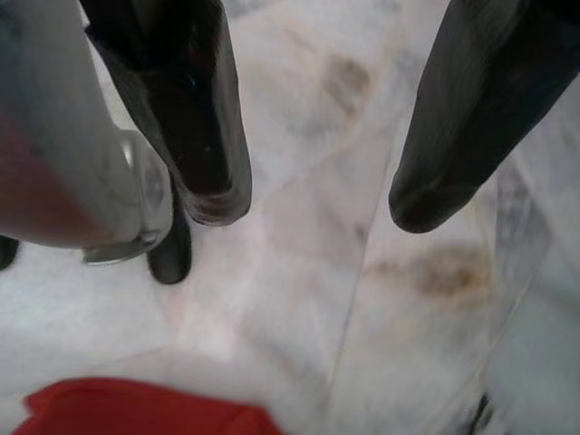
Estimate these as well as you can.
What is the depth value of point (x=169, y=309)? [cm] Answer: ~56.8 cm
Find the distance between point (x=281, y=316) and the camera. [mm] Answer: ~587 mm
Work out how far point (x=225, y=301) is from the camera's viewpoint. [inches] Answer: ~22.8 in
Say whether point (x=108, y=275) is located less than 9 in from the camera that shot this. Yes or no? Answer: No
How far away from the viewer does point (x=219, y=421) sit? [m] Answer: ~0.469 m
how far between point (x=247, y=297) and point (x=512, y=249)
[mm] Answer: ~487 mm
